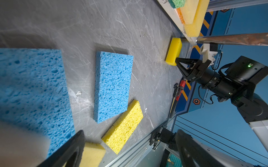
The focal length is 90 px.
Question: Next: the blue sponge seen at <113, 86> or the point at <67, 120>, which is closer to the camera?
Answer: the point at <67, 120>

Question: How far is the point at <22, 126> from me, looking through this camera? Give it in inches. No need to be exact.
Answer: 4 inches

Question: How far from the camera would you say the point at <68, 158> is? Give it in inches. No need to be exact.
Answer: 3 inches

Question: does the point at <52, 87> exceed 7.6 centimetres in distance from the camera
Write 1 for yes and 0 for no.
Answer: 1

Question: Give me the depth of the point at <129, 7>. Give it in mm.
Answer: 178 millimetres

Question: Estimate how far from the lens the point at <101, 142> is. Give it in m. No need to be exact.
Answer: 0.21 metres

